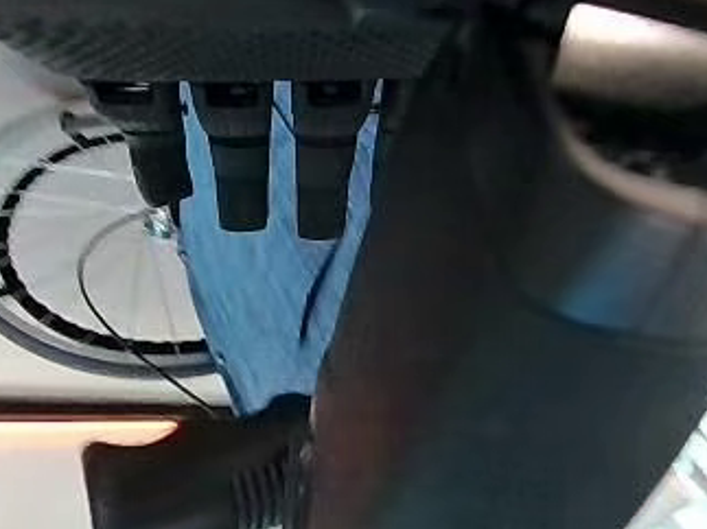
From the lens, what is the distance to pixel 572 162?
0.155 ft

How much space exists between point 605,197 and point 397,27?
2.3 centimetres

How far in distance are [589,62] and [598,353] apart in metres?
0.021

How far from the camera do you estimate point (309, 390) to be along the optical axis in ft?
0.936

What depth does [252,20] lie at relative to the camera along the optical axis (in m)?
0.059

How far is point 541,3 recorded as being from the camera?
0.163 feet

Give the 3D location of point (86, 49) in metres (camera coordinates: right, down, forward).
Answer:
(-0.026, -0.021, 0.065)

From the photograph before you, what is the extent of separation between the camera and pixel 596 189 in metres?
0.047

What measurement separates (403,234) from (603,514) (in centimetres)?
3.2

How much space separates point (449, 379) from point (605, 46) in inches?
1.10

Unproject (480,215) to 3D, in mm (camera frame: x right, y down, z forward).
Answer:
(10, -4, 52)

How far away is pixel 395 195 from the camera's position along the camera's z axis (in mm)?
64

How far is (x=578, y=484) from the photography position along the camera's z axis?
61mm

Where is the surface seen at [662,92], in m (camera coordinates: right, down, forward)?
(0.022, -0.012, 0.050)

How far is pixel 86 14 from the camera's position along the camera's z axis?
5.6 centimetres

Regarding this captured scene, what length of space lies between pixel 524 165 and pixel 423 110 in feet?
0.046

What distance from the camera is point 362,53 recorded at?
0.067 metres
